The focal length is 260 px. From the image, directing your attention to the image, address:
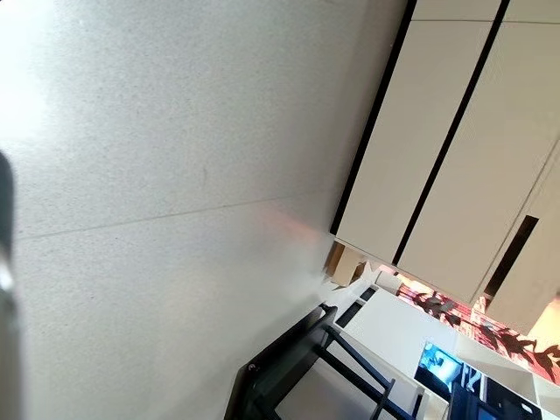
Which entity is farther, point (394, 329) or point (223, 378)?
point (394, 329)

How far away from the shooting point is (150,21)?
0.40 meters

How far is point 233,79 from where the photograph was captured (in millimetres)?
538

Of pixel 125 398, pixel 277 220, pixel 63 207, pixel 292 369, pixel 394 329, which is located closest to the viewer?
pixel 63 207

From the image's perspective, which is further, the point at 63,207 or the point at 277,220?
the point at 277,220

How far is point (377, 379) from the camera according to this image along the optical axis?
4.066 ft

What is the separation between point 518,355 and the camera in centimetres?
159.6

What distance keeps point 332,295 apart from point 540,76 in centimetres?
119.5

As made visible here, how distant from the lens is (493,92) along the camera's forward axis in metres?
0.81

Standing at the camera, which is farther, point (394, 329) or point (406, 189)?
point (394, 329)

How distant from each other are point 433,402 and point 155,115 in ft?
5.67

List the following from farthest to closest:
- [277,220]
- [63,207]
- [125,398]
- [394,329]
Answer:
1. [394,329]
2. [277,220]
3. [125,398]
4. [63,207]

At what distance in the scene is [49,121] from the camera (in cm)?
35.0

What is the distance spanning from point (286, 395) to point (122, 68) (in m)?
1.36

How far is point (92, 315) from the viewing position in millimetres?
478

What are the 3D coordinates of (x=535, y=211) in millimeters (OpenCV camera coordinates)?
(852, -7, 782)

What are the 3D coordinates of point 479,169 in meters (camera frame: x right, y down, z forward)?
(0.730, -0.145, 0.848)

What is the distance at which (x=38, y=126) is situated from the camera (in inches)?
13.57

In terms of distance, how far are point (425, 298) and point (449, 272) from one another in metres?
1.36

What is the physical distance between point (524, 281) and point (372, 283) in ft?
4.50

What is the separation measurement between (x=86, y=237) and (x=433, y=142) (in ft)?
3.49

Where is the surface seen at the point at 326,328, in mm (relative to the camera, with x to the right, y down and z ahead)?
(375, 616, 1397)

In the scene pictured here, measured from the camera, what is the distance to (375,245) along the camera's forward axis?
105.1cm
